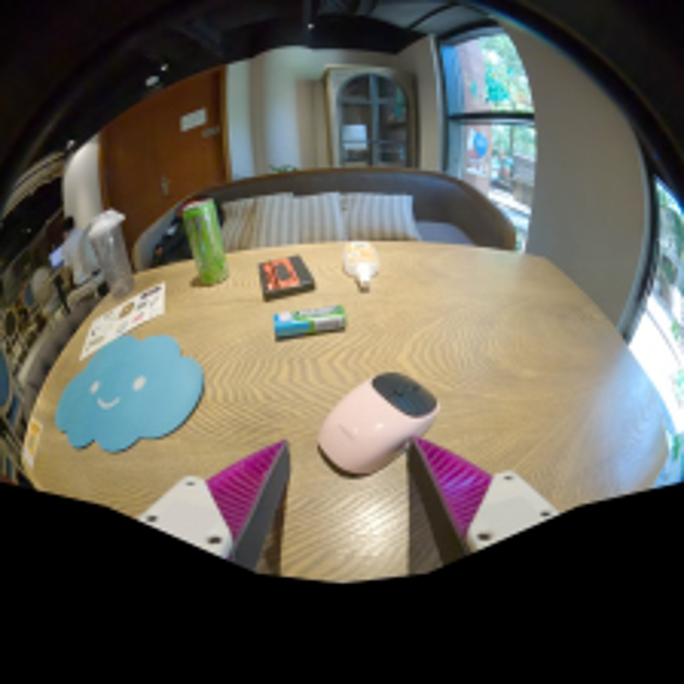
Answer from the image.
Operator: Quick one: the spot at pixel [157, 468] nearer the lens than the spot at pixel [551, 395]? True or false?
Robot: true
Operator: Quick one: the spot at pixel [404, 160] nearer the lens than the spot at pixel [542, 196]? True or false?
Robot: false
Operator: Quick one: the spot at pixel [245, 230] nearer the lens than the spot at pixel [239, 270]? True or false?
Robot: false
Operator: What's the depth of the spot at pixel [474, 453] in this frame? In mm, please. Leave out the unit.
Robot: 188
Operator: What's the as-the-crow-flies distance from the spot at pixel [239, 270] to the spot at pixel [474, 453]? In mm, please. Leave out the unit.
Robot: 477
